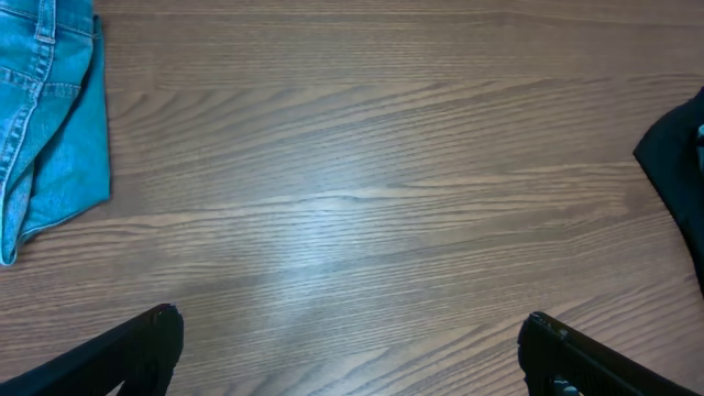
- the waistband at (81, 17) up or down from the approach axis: up
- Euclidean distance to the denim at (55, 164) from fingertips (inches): 13.4
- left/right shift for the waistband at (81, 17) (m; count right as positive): -0.233
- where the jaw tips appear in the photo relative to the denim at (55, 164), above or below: below
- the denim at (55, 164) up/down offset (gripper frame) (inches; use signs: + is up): -1.4
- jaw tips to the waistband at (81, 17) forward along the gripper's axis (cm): 27.0
